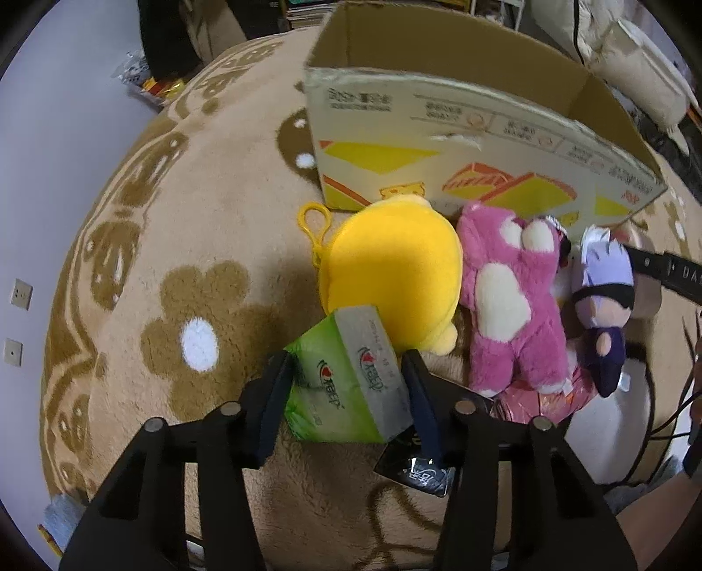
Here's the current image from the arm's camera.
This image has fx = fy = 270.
The depth of the point at (233, 352) exceeds that of the point at (494, 306) by 1.0 inches.
Of the point at (355, 510) and the point at (195, 357), the one farther from the camera is the point at (195, 357).
From where the picture was taken, the point at (471, 335) is about 6.2 inches away.
The picture puts the point at (310, 279) at a depth of 6.7 inches.
The point at (407, 432) lies at roughly 4.9 inches from the camera.
In the real scene, the point at (494, 306) and the point at (310, 279) are separated by 4.4 inches, point to point.
